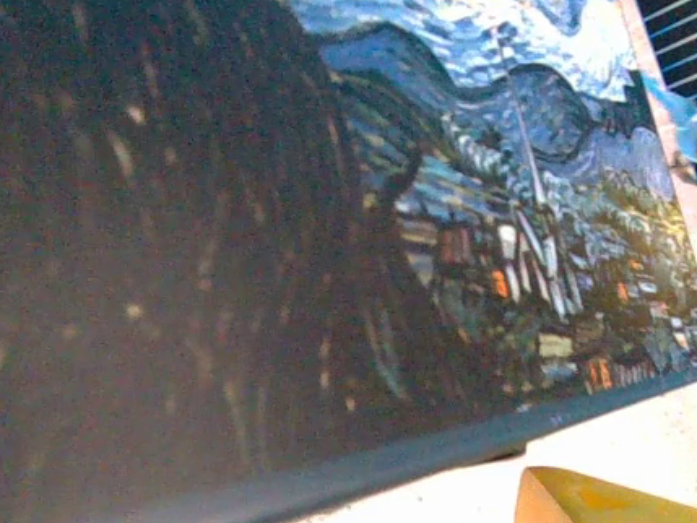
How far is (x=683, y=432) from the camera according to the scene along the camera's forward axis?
1.108 ft

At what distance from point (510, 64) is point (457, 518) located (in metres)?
0.125

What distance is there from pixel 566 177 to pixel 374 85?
40 millimetres

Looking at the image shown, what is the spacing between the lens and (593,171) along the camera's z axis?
10.3 centimetres

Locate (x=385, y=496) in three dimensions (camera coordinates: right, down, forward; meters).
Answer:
(0.009, 0.056, 0.151)

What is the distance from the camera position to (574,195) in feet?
0.313

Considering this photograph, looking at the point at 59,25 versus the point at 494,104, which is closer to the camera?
the point at 59,25

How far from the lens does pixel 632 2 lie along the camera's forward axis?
588 millimetres

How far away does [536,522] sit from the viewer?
0.084 m

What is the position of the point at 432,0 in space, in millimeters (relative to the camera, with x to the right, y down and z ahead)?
(11, -33, 81)

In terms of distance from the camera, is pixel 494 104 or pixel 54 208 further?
pixel 494 104

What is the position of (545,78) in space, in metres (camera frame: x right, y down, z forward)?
(0.030, -0.028, 0.099)

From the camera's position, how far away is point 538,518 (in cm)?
8.4

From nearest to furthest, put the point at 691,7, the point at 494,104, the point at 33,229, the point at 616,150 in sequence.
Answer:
the point at 33,229
the point at 494,104
the point at 616,150
the point at 691,7

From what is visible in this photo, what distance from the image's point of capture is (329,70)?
6.5 centimetres

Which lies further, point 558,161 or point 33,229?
point 558,161

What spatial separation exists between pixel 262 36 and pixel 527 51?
0.051 m

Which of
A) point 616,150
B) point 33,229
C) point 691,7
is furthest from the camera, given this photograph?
point 691,7

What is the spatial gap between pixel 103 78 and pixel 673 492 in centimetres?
33.1

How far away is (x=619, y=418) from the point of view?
0.276 meters

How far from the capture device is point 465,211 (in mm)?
74

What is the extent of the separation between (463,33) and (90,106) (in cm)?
5.4

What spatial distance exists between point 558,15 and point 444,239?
61 mm
